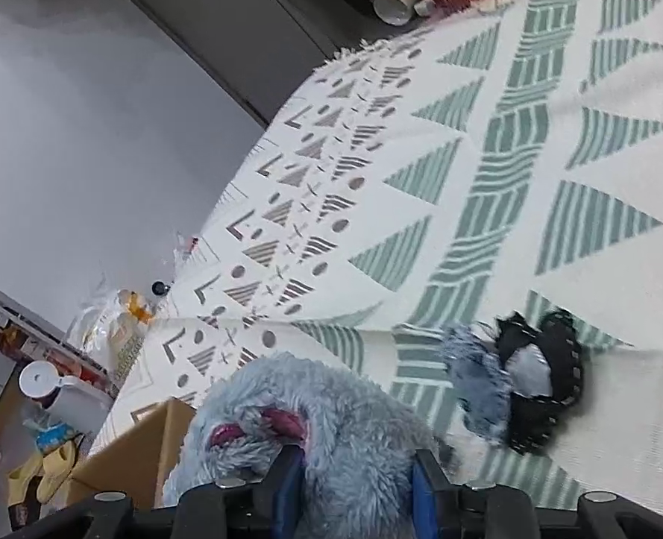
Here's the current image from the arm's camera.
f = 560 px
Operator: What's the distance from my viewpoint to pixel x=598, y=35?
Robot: 0.397m
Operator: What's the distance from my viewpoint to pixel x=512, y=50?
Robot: 0.469m
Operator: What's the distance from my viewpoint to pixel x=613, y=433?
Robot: 0.222m
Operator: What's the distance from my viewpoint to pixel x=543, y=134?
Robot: 0.376m
